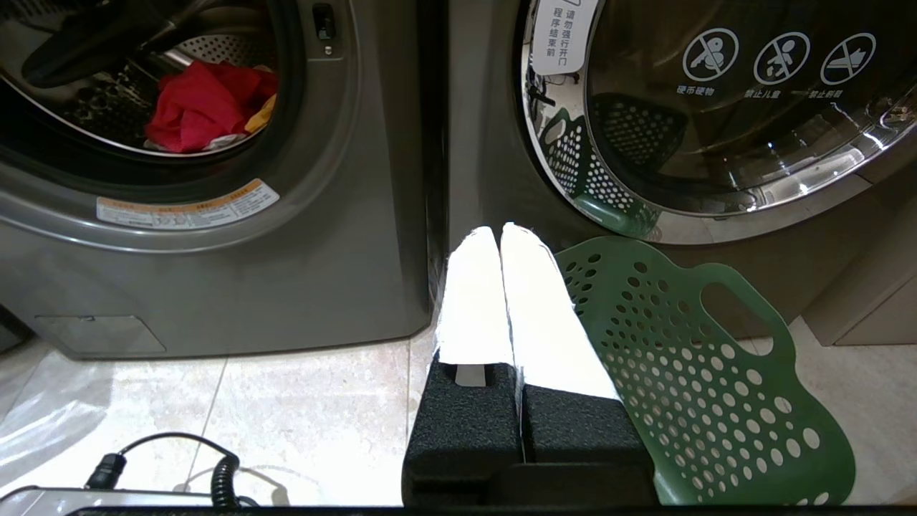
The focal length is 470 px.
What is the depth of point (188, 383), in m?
0.788
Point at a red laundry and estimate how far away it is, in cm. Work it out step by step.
Position in the image: (211, 97)
Edges: (203, 147), (220, 64)
Span in pixels = √((220 - 203)² + (147 - 64)²) = 85 px
True span ≈ 12.0 cm
Depth = focal length × true span / span in pixels = 470 × 12.0 / 85 = 66.4 cm
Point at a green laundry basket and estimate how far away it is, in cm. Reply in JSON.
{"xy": [743, 438], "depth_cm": 57.8}
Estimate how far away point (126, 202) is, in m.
0.595
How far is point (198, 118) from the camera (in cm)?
63.4
